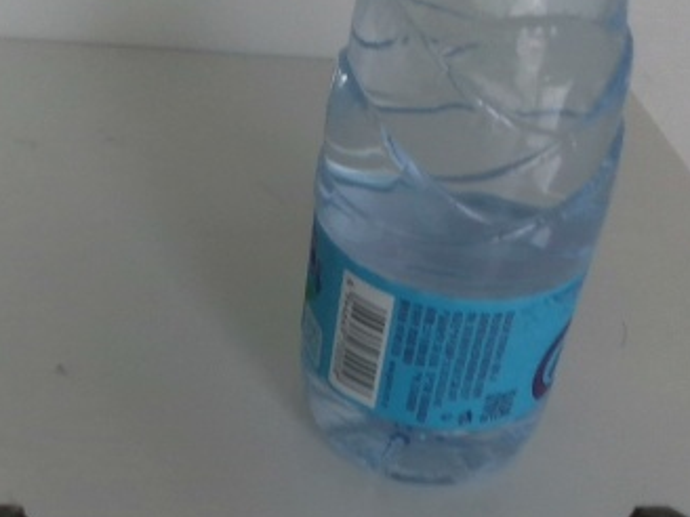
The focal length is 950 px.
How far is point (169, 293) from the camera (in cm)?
30.4
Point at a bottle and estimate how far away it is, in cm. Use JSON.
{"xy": [470, 93], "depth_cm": 18.4}
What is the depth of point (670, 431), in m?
0.271
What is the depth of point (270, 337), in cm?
29.2
